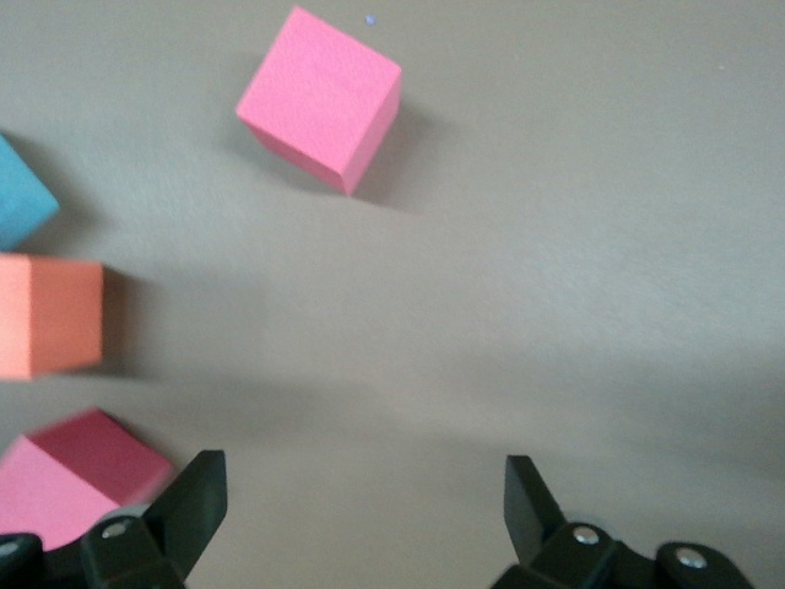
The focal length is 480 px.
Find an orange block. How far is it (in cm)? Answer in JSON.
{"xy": [49, 315], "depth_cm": 24.4}
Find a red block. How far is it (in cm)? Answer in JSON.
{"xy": [74, 485], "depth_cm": 23.4}
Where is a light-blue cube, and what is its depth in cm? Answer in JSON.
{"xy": [19, 196], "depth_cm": 25.4}
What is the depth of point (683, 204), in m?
0.295
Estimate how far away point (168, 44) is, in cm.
28.4
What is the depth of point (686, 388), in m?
0.300
